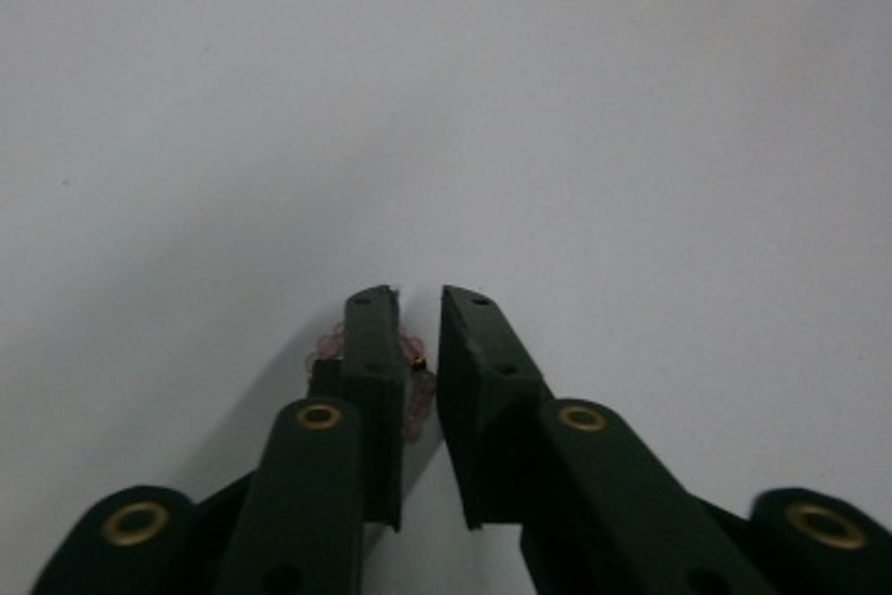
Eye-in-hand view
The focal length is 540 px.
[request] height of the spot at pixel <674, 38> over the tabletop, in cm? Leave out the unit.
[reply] 0.0
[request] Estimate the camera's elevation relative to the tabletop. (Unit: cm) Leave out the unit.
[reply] 11.7
